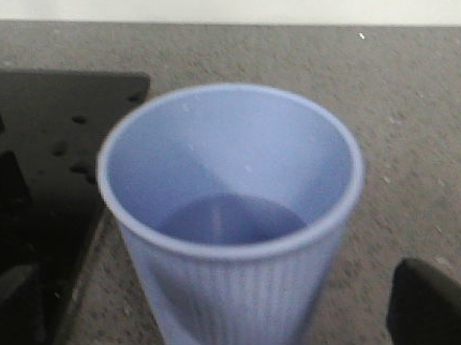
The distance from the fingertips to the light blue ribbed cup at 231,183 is 105 millimetres.
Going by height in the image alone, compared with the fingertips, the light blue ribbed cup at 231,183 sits higher.
